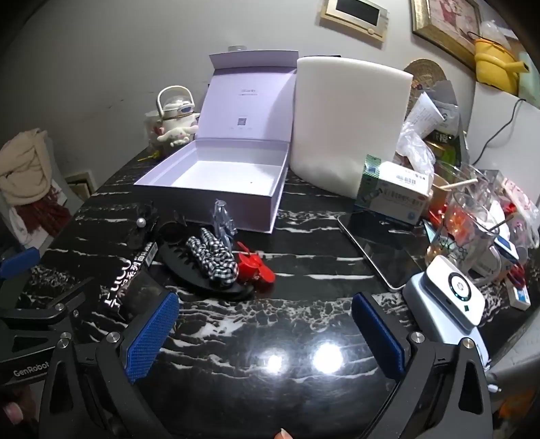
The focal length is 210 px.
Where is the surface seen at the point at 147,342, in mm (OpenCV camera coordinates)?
(-51, 50, 65)

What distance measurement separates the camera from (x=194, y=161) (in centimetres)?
45.8

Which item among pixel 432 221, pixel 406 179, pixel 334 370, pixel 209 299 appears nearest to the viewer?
pixel 334 370

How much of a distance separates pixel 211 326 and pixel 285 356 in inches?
2.94

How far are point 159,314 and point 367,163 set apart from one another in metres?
0.325

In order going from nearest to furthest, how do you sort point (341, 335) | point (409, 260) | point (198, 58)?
1. point (341, 335)
2. point (409, 260)
3. point (198, 58)

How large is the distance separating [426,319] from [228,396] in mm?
204

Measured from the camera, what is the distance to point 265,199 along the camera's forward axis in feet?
0.836

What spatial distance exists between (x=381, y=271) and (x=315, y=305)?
9.8 cm

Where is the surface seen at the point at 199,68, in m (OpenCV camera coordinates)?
(-0.231, -0.512, 0.545)

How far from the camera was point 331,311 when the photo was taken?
0.194m

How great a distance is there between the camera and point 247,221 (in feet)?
0.915

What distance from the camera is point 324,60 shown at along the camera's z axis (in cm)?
26.6

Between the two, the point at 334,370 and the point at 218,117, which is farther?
the point at 218,117

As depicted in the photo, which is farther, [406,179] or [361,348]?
[406,179]

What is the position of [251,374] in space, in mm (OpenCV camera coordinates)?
(-15, 130, 142)

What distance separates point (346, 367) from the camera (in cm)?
14.5

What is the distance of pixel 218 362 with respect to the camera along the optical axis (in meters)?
0.148

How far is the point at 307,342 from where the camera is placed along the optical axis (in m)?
0.167

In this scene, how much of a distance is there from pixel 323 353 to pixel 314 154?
331 mm

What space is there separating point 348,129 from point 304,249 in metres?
0.214

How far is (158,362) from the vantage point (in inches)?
5.43

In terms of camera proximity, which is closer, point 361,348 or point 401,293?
point 361,348
